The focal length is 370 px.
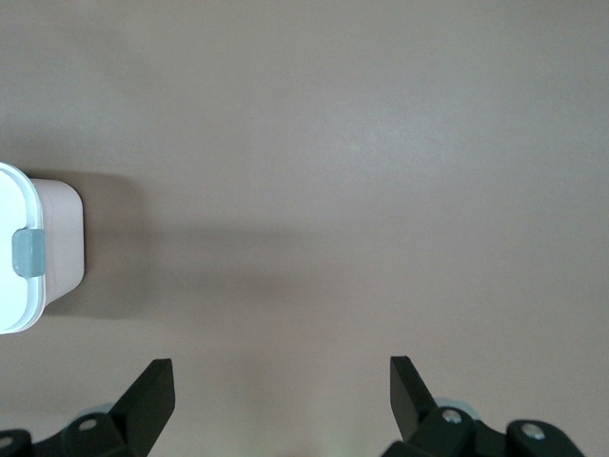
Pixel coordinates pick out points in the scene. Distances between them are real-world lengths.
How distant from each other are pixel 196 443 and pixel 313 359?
0.28 meters

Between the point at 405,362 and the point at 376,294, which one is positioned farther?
the point at 376,294

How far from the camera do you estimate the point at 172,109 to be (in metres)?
0.61

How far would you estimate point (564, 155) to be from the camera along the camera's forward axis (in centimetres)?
58.4

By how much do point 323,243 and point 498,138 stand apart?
32.8 centimetres

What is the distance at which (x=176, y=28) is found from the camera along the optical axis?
587 mm

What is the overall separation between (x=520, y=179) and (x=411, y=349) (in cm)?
33.8

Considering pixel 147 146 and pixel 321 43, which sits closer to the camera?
pixel 321 43

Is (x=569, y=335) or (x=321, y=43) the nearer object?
(x=321, y=43)

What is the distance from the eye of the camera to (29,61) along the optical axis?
60.7cm

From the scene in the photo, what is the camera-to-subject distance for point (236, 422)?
0.68 m

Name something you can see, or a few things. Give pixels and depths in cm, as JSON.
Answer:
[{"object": "box", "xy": [56, 239], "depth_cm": 54.6}]

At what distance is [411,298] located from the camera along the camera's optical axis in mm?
630

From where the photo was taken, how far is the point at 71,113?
24.21 inches

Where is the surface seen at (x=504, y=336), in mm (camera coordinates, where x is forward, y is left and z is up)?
(630, -341, -184)

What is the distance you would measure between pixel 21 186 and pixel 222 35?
366mm

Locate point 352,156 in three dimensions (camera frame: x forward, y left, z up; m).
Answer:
(0.601, -0.075, 0.120)

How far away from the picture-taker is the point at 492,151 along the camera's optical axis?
23.18 inches
